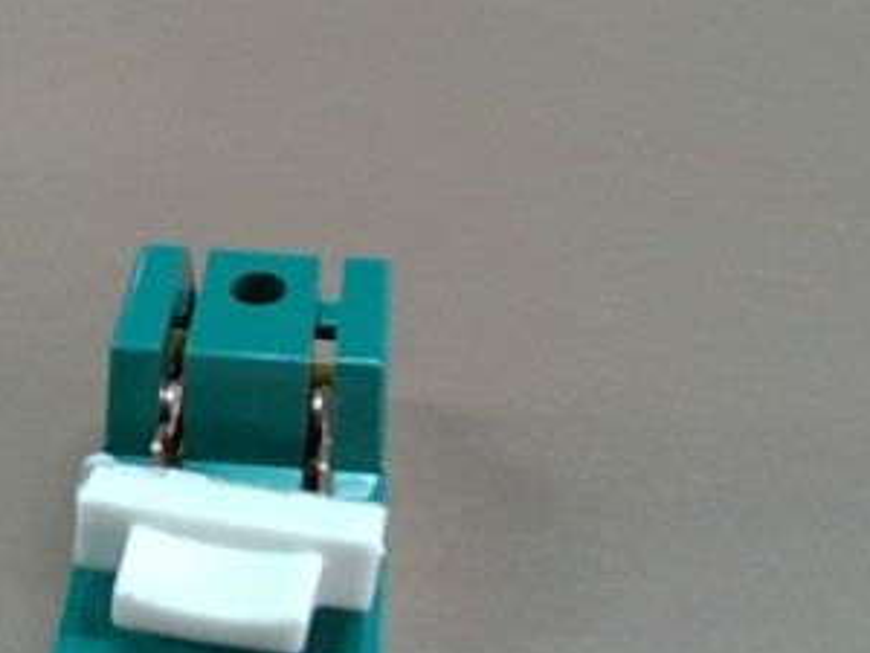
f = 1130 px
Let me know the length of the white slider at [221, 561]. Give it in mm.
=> Roughly 37mm.
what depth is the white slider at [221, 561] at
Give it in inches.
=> Estimated at 5.3in.
